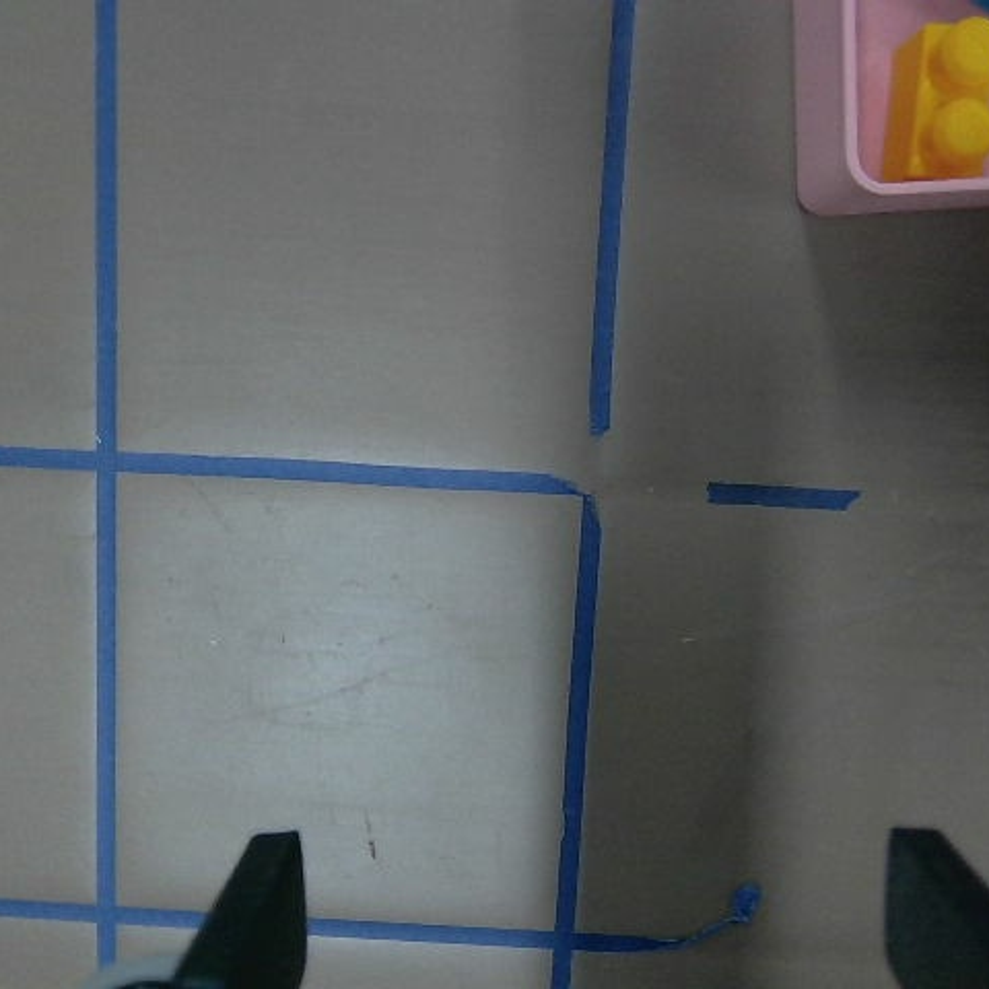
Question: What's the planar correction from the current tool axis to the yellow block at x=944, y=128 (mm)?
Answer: right 157 mm; up 182 mm

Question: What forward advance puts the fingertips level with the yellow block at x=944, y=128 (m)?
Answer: 0.254 m

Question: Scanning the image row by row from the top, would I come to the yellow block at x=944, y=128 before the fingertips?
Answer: yes

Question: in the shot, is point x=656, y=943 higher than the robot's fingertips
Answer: no

